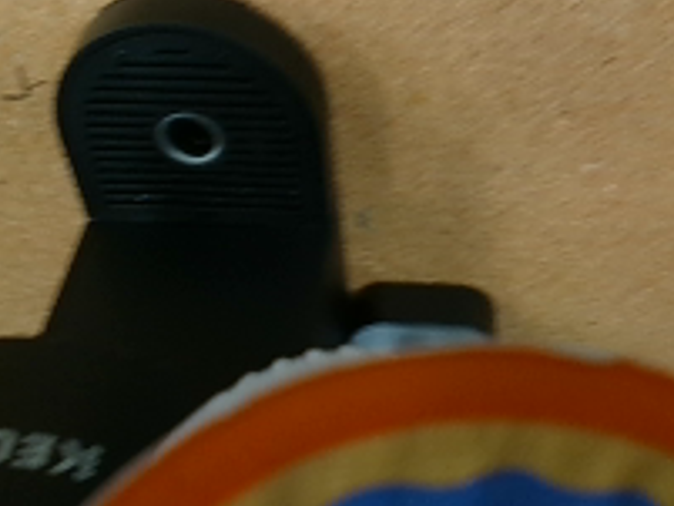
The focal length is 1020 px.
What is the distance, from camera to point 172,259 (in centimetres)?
47.6

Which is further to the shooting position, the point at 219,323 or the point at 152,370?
the point at 219,323

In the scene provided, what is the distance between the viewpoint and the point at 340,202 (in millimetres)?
511

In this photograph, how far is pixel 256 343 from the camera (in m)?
0.44

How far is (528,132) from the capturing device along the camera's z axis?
18.43 inches

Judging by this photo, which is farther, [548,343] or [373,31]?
[548,343]

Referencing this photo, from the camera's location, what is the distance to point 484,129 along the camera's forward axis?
0.47 meters

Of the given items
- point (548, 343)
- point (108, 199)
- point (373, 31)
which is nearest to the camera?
point (373, 31)

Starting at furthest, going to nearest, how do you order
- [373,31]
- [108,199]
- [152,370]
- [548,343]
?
1. [548,343]
2. [108,199]
3. [373,31]
4. [152,370]

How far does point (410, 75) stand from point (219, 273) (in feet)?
0.41

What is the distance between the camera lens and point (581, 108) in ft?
1.50

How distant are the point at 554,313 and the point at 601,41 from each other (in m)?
0.17

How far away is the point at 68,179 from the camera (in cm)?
52.2

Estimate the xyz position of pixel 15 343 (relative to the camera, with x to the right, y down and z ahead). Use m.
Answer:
(-0.090, 0.025, 0.294)

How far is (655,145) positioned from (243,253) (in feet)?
0.64

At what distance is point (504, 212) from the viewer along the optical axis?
0.50 metres

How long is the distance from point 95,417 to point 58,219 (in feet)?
0.93

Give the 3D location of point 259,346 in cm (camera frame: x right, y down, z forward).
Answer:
(-3.3, 4.0, 43.5)

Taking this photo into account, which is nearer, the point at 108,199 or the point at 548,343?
the point at 108,199

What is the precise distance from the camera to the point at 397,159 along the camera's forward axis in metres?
0.49

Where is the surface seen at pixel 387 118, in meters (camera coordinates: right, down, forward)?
(0.023, -0.062, 0.472)

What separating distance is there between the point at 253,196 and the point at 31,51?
0.385 ft
